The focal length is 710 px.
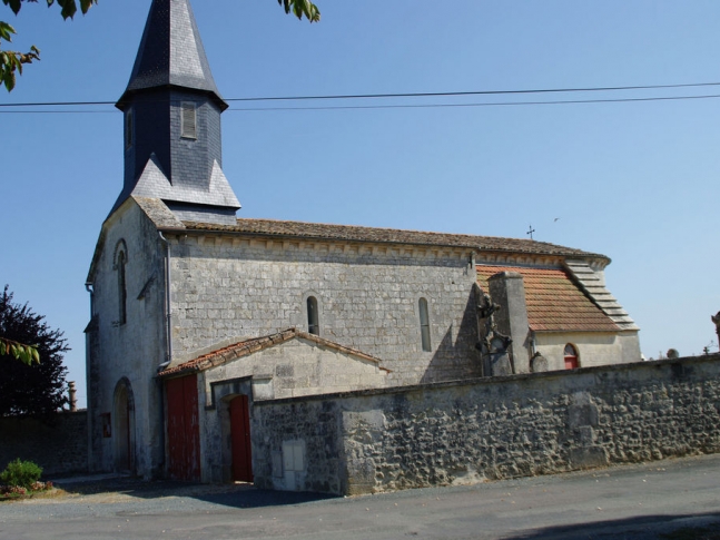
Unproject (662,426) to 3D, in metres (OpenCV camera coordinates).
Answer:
(5.73, 2.97, 13.57)

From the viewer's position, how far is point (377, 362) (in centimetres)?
1747

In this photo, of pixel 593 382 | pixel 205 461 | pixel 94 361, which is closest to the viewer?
pixel 593 382

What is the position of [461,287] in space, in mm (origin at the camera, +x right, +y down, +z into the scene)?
(3173, 559, 22393)

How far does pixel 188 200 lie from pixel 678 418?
13582mm

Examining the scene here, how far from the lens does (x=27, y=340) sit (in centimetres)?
2353

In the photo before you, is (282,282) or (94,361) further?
(94,361)

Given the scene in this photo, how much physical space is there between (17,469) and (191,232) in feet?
22.0

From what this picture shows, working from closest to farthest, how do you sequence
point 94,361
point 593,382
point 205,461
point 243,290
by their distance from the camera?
point 593,382, point 205,461, point 243,290, point 94,361

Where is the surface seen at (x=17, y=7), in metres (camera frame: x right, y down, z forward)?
(-1.81, -1.39, 3.76)

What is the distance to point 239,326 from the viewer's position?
18.3 metres

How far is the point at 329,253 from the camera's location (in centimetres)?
2020

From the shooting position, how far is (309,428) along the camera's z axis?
12.6 m

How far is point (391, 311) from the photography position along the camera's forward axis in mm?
20792

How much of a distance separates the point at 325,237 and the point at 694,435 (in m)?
10.4

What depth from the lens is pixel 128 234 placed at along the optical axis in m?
20.4

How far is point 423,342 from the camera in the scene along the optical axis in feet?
69.9

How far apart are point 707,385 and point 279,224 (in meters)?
12.2

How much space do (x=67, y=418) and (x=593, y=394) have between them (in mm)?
18194

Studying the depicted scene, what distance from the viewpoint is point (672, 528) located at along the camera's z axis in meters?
7.30

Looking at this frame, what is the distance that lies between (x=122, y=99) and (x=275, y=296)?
7.96 metres

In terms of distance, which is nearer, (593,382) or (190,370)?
(593,382)

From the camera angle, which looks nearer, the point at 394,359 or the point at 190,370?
the point at 190,370
